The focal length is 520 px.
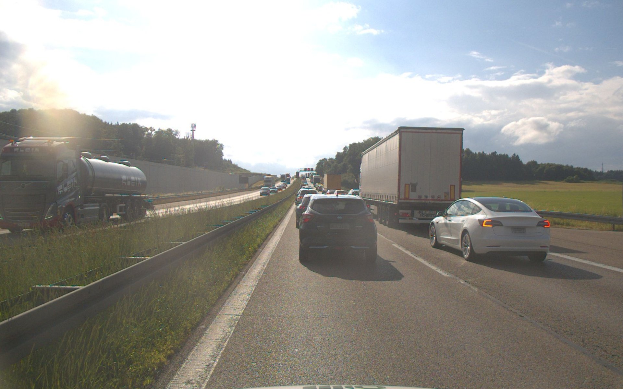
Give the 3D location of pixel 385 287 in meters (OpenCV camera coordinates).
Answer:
(1.13, 1.50, 8.55)

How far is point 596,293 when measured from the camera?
320 inches

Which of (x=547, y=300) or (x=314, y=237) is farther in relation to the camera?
(x=314, y=237)

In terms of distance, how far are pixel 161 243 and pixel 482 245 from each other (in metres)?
7.25

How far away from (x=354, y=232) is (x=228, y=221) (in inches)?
155

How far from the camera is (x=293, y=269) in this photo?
10464 millimetres

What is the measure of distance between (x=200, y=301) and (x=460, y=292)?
13.1ft

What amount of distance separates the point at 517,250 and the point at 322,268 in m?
4.37

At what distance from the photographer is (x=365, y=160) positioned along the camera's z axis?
3278 centimetres

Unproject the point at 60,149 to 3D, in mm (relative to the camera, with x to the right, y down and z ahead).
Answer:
(-11160, -1749, 22815)

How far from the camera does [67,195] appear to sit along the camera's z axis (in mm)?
22508

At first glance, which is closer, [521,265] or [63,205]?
[521,265]

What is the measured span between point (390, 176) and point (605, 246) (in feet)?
31.7

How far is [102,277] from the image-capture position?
486cm

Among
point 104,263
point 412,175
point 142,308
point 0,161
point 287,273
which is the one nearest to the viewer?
point 142,308

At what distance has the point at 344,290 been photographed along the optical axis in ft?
26.9

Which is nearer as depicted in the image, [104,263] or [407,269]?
[104,263]

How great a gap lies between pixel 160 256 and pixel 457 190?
16.1 m

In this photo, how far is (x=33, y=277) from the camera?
471 centimetres

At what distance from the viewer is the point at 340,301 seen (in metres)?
7.46

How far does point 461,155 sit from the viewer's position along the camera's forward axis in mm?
20852

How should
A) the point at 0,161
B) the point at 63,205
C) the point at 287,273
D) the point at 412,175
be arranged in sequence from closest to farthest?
the point at 287,273 → the point at 412,175 → the point at 63,205 → the point at 0,161

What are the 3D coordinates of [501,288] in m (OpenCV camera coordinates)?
(3.02, 1.52, 8.58)
